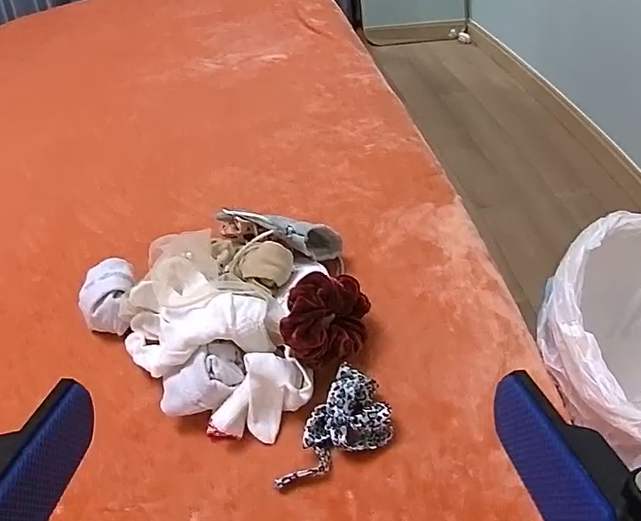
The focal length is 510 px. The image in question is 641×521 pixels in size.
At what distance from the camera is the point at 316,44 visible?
84.5 centimetres

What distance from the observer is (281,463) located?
1.085 feet

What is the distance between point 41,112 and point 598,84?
1.455 meters

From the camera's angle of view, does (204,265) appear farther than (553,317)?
Yes

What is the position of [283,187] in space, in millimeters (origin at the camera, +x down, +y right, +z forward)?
(-79, -40, 550)

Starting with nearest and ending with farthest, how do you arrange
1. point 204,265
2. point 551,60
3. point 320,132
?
point 204,265 → point 320,132 → point 551,60

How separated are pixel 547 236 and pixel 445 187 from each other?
2.416 feet

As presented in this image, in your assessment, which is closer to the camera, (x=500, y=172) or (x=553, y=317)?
(x=553, y=317)

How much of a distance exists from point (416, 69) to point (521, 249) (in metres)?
1.015

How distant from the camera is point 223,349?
349 mm

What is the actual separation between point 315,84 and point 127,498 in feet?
2.009

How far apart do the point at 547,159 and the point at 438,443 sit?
1.275 meters

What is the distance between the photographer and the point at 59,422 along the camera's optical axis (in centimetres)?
9.3

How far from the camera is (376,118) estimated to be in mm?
644

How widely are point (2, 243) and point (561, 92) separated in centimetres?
163.8

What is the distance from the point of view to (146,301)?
386 millimetres

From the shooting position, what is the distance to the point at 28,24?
1.287 metres

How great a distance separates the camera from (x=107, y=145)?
660 millimetres

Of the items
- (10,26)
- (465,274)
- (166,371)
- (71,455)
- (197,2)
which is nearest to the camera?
(71,455)

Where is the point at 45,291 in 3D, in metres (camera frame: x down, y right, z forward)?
(0.034, -0.278, 0.466)

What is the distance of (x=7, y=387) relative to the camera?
383 millimetres

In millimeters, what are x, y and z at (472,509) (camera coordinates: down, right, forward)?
(162, 100, 293)

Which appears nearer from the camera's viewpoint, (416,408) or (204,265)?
(416,408)
